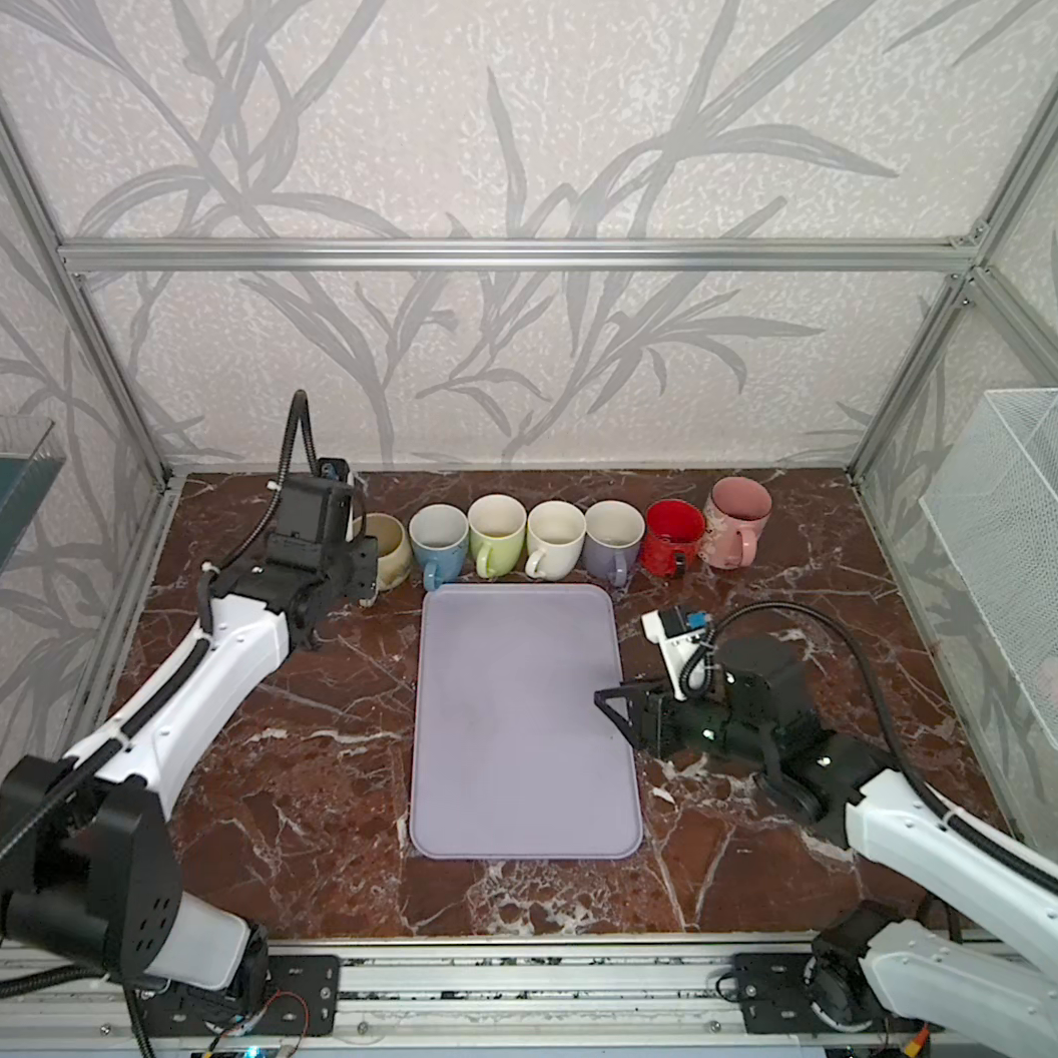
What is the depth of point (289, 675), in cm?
99.5
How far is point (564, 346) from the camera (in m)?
1.108
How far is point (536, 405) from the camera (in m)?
1.192
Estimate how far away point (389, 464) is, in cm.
127.7
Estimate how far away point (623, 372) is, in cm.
115.0
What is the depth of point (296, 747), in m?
0.931
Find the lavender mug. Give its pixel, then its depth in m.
(614, 528), 1.079 m
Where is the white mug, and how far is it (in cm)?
(555, 529), 107.6 cm
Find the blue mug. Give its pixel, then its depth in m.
(439, 532), 1.055 m
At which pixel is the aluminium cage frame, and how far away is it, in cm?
(78, 256), 95.9 cm
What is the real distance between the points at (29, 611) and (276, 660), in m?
0.541
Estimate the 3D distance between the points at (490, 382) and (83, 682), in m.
0.740
